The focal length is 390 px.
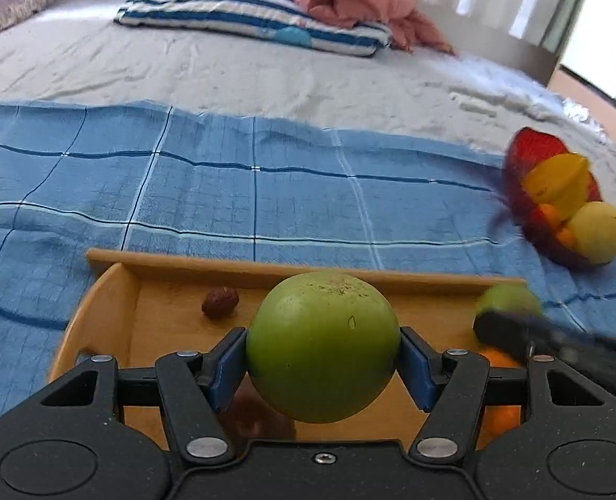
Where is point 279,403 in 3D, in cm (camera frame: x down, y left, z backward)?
(5.4, 1.0, -13.1)

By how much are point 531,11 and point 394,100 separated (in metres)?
1.26

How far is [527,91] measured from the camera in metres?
1.12

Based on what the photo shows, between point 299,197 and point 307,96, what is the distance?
0.30 m

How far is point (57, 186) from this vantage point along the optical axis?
1.036ft

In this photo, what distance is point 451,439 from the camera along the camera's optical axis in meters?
0.06

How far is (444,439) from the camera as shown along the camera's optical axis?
62 millimetres

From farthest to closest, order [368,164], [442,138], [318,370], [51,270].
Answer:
[442,138] → [368,164] → [51,270] → [318,370]

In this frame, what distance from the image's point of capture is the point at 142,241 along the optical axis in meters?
0.30

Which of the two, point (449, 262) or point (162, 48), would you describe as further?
point (162, 48)

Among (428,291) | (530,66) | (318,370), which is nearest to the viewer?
(318,370)

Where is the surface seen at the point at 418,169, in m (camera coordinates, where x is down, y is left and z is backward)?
(-0.103, -0.141, -0.482)

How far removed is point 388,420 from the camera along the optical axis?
0.763ft

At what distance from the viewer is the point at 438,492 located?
1.92 inches

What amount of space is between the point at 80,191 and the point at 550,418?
1.232 ft

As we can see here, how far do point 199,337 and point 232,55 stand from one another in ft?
2.15

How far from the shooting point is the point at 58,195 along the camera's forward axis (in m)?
0.30

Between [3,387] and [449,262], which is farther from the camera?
[449,262]

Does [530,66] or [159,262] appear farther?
[530,66]

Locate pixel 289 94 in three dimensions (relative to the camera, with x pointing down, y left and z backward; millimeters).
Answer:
(-253, 32, -606)

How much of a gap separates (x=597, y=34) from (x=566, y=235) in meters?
1.32

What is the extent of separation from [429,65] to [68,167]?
1003 millimetres

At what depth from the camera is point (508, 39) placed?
1386 millimetres
